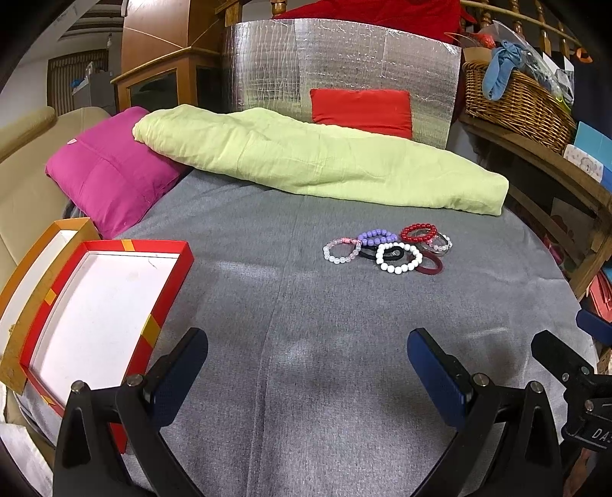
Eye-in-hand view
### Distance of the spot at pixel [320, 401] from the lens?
about 17.2 cm

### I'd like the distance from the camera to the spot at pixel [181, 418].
about 14.9 cm

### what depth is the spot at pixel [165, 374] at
about 6.7 cm

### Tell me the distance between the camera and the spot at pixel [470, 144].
about 80.9 cm

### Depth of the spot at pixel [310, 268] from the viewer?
about 29.5 cm

